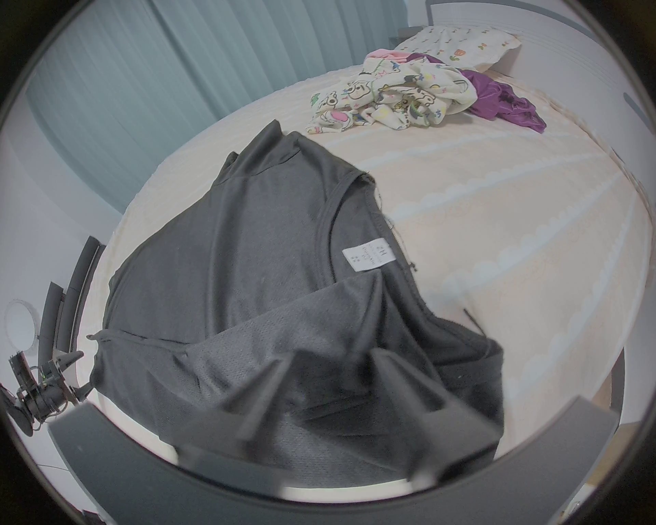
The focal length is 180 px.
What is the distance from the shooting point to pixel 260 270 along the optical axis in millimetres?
149

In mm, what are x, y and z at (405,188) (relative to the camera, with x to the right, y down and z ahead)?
(74, -71, 155)

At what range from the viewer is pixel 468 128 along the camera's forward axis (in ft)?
0.592

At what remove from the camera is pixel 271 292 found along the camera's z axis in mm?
136

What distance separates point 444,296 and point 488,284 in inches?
1.42

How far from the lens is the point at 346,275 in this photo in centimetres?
12.6

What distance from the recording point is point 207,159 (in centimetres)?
38.6

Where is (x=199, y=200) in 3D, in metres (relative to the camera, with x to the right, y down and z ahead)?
(-0.214, -0.104, 0.246)

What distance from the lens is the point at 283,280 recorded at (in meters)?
0.138

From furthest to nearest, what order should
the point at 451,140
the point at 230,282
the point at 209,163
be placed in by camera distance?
the point at 209,163 → the point at 451,140 → the point at 230,282

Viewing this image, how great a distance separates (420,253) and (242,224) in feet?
0.588

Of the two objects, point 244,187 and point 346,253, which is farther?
point 244,187

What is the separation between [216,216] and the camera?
0.200 m

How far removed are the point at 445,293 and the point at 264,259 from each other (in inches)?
5.71

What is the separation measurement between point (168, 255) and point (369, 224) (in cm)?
27.5

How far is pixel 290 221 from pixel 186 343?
0.156 metres

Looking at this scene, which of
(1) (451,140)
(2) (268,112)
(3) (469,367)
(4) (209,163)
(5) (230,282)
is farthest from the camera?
(2) (268,112)

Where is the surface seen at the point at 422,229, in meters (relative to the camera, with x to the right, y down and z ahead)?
(0.077, -0.027, 0.132)

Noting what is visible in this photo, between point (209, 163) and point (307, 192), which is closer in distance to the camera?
point (307, 192)

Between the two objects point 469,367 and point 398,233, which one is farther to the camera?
point 398,233

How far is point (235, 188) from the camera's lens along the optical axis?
218mm

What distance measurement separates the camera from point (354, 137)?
0.724 ft

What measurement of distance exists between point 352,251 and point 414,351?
0.248ft
